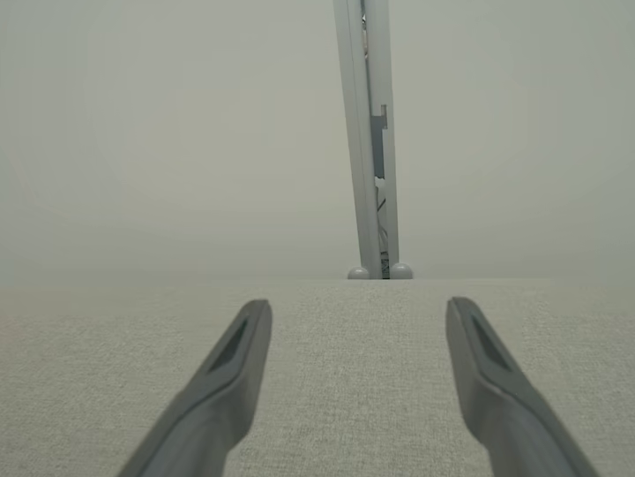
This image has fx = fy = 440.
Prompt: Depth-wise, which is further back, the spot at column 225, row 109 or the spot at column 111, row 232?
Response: The spot at column 111, row 232.

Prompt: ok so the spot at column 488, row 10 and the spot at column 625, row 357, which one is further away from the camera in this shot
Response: The spot at column 488, row 10.

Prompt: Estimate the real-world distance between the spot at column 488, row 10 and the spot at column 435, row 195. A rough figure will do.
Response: 263 mm.

